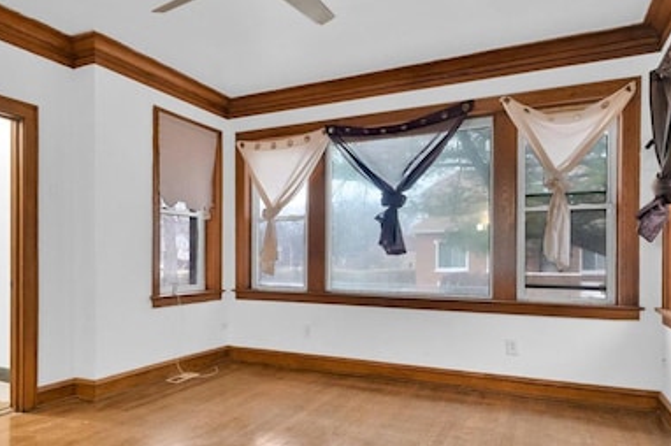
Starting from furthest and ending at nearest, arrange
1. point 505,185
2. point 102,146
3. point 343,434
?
point 505,185
point 102,146
point 343,434

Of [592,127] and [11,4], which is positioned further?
[592,127]

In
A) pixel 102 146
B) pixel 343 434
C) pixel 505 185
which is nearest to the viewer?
pixel 343 434

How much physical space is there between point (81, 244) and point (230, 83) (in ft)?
7.15

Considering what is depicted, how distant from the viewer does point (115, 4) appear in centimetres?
334

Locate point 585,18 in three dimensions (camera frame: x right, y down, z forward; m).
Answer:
(1.67, -1.39, 4.06)

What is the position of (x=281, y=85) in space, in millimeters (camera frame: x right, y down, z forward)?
(-553, -1333, 5172)

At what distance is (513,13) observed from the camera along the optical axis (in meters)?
3.88

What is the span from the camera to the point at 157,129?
14.7ft

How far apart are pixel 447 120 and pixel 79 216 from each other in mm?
3125

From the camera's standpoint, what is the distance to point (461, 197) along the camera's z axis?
473 cm

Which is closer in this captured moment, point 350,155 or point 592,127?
point 592,127

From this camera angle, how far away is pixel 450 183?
15.7 feet

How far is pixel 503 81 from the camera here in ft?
15.1

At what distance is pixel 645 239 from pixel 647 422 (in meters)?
1.24

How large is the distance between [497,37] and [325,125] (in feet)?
5.30

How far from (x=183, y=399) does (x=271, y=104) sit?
3032mm

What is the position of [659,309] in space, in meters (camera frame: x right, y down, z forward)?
(2.19, 0.62, 4.00)

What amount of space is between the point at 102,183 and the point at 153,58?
1.18 metres

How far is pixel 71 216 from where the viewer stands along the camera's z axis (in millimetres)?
3780

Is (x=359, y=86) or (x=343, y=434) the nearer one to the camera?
(x=343, y=434)

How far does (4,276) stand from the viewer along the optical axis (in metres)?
4.07

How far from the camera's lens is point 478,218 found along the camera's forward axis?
4660 mm
